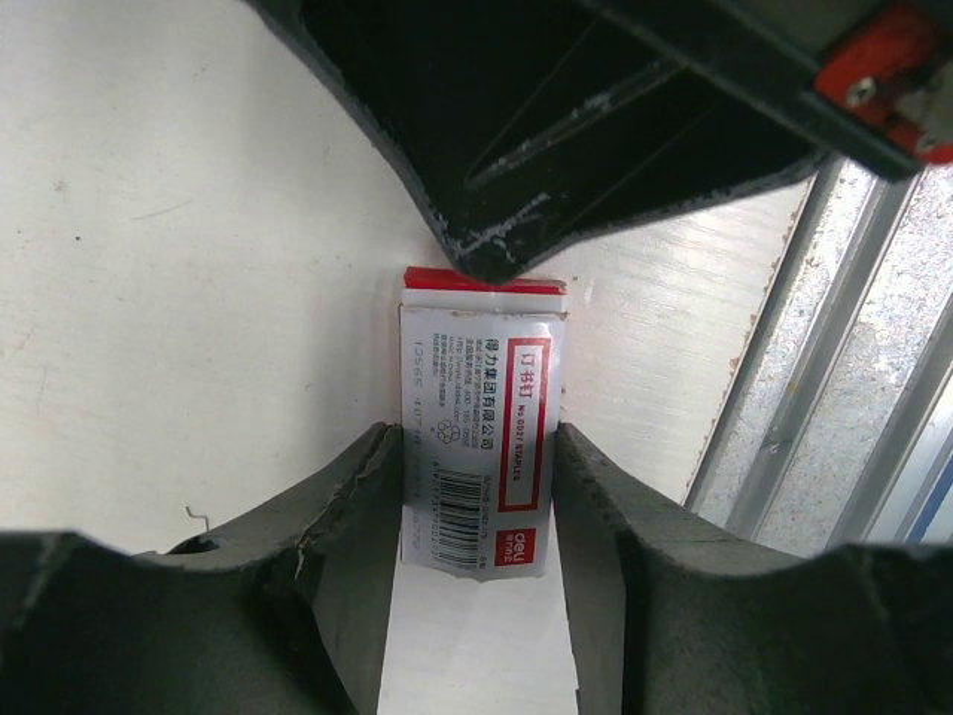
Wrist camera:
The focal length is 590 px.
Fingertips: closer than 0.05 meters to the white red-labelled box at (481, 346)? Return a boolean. True
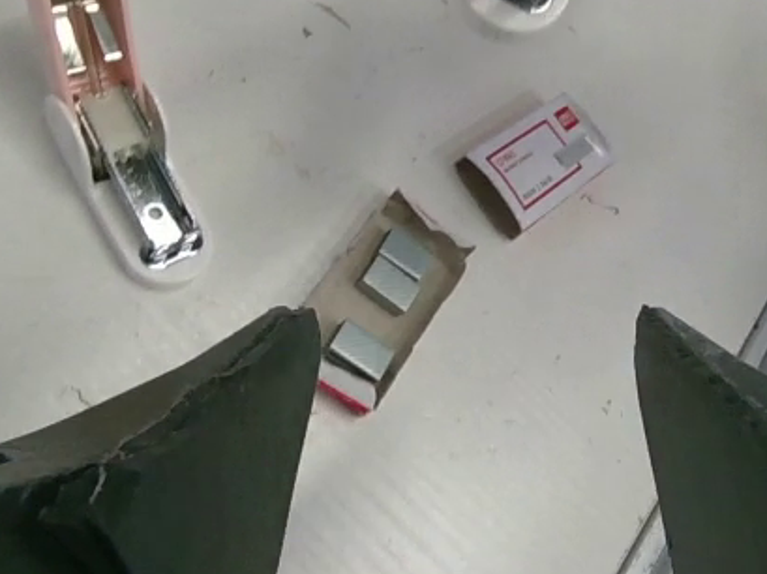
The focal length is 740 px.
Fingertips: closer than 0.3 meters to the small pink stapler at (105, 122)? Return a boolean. True
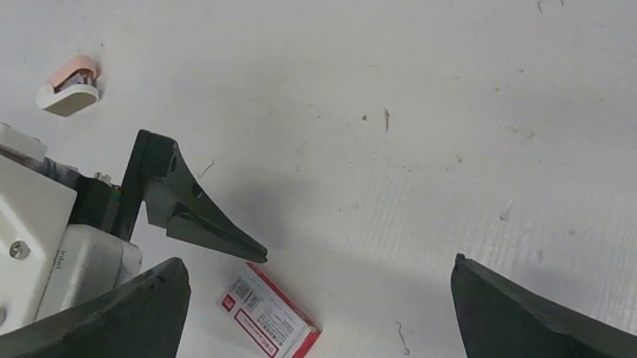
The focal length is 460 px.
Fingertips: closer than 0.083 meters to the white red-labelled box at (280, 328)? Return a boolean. False
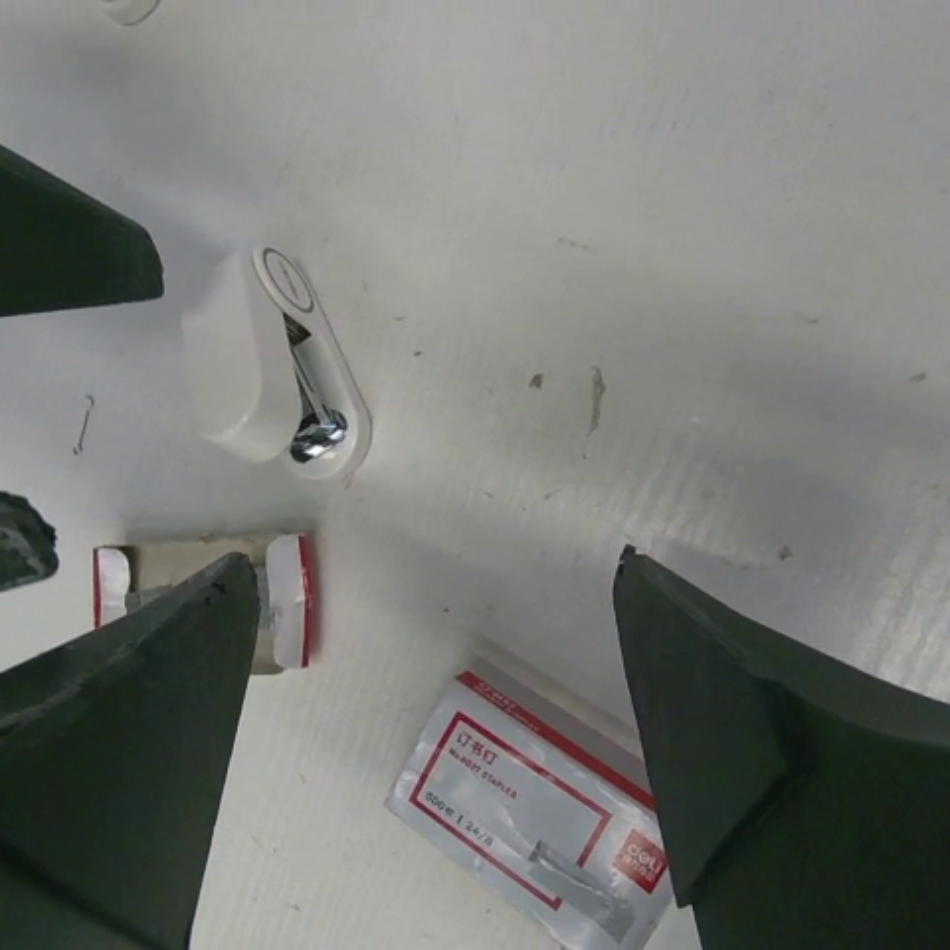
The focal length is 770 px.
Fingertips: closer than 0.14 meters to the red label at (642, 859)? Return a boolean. True
